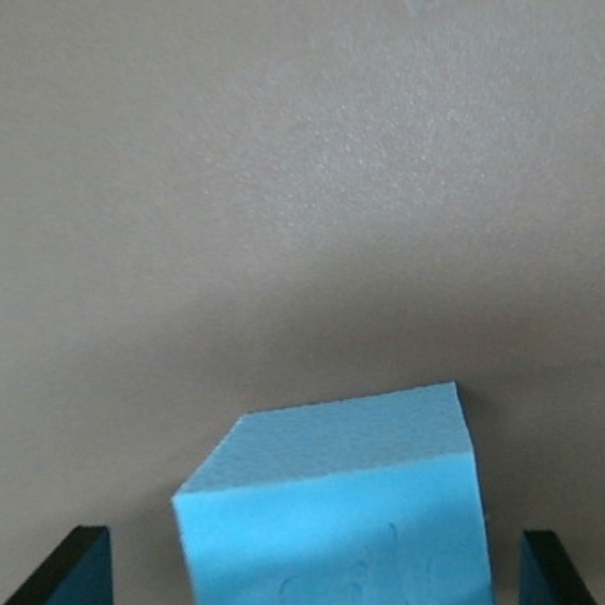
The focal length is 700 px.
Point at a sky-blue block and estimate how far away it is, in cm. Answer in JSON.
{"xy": [333, 543], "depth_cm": 12.8}
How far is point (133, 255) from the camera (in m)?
0.19
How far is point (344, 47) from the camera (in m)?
0.18
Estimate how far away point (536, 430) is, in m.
0.19
